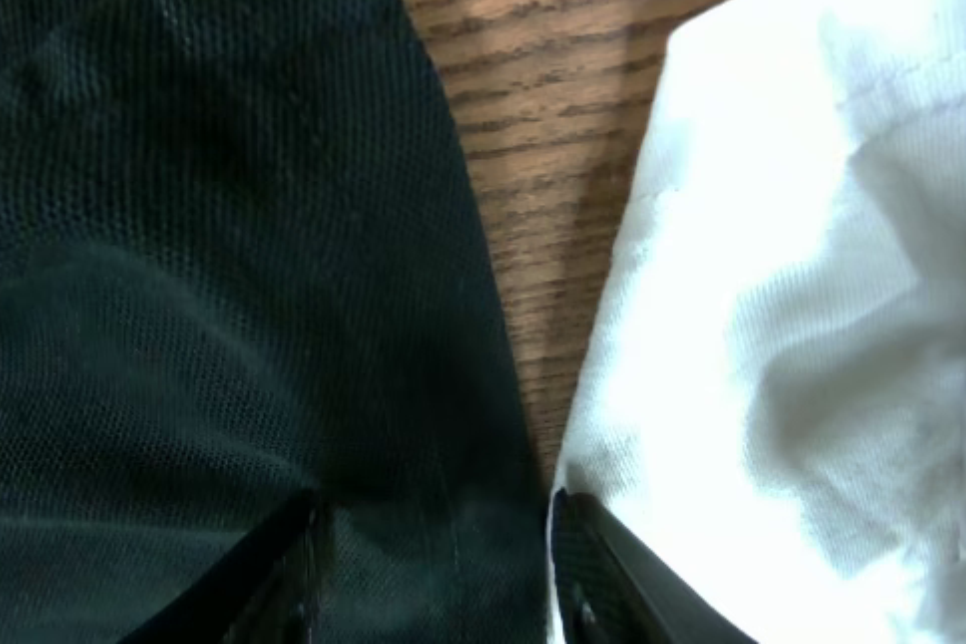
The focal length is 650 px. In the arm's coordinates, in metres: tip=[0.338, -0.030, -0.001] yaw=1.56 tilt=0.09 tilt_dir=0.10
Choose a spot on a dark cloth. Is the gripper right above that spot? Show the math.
Dark cloth: pixel (158, 331)
Where the gripper would land: (441, 519)
Gap right in the image ≈ -0.036 m
Gap up in the image ≈ 0.032 m
Image right, in the arm's axes = (cos(yaw), sin(yaw)) = (cos(1.56), sin(1.56)) = (0.011, 1.000)
Image up, in the arm's axes = (-sin(yaw), cos(yaw)) = (-1.000, 0.011)
Move = gap right × image right + gap up × image up = -0.036 × (0.011, 1.000) + 0.032 × (-1.000, 0.011) = (-0.032, -0.036) m
Target = tip + move = (0.338, -0.030) + (-0.032, -0.036) = (0.306, -0.066) m
Distance to move = √((-0.032)² + (-0.036)²) = 0.048 m
Lined up (within 0.02 m)? 0.048 ≥ 0.02, so no
